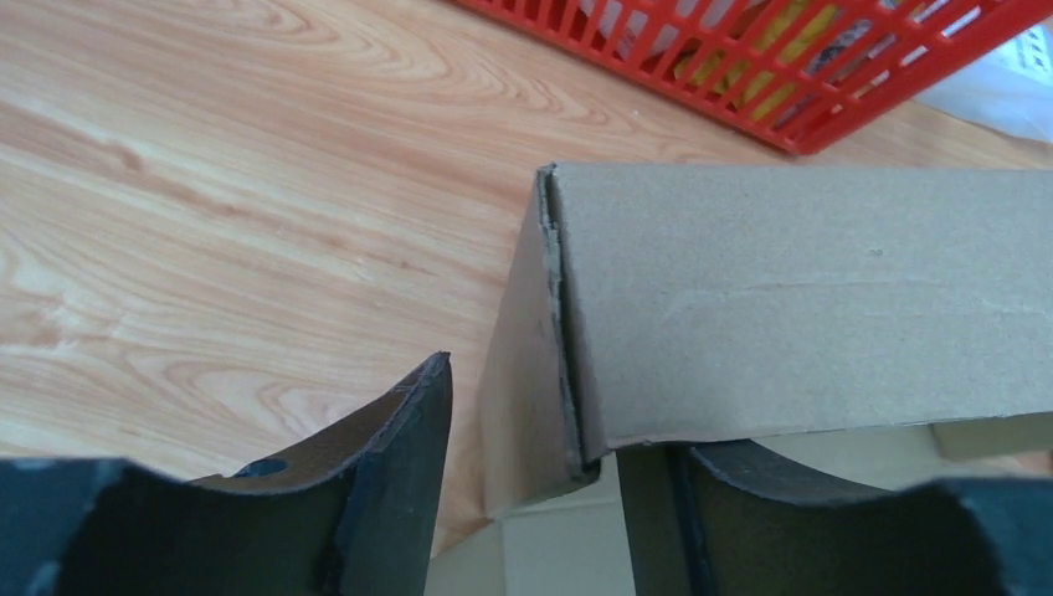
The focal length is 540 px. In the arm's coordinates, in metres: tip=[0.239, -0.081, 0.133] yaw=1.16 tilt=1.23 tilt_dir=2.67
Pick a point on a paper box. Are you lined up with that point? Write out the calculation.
Paper box: at (744, 303)
Going straight down, the gripper lands at: (530, 366)
Offset right in the image: about 0.030 m
Offset up in the image: about 0.000 m
Image right, in the arm's axes = (cos(yaw), sin(yaw)) = (cos(1.16), sin(1.16)) = (0.399, 0.917)
Image up, in the arm's axes = (-sin(yaw), cos(yaw)) = (-0.917, 0.399)
Move = offset right * image right + offset up * image up = 0.030 * (0.399, 0.917) + 0.000 * (-0.917, 0.399) = (0.012, 0.028) m
Target = tip + move = (0.239, -0.081) + (0.012, 0.028) = (0.251, -0.053) m
Length of the move = sqrt(0.012^2 + 0.028^2) = 0.030 m
Lined up (within 0.02 m)? 0.030 >= 0.02, so no
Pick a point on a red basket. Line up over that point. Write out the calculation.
Red basket: at (791, 67)
Going straight down, the gripper lands at: (530, 366)
Offset right in the image: about 0.144 m
Offset up in the image: about 0.174 m
Image right, in the arm's axes = (cos(yaw), sin(yaw)) = (cos(1.16), sin(1.16)) = (0.399, 0.917)
Image up, in the arm's axes = (-sin(yaw), cos(yaw)) = (-0.917, 0.399)
Move = offset right * image right + offset up * image up = 0.144 * (0.399, 0.917) + 0.174 * (-0.917, 0.399) = (-0.102, 0.201) m
Target = tip + move = (0.239, -0.081) + (-0.102, 0.201) = (0.137, 0.120) m
Length of the move = sqrt((-0.102)^2 + 0.201^2) = 0.225 m
Lined up before the move (within 0.02 m)? 0.225 >= 0.02, so no
